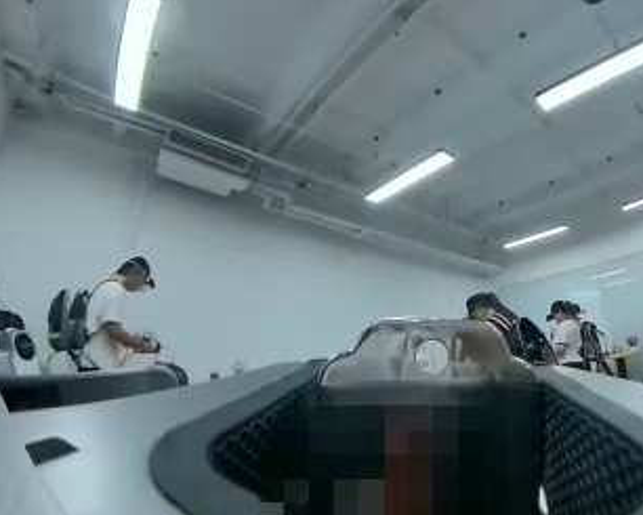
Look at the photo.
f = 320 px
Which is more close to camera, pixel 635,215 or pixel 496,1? Pixel 496,1
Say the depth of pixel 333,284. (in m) 4.53 m
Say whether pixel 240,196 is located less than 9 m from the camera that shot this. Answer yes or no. Yes
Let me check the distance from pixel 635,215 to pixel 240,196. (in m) 6.29 m
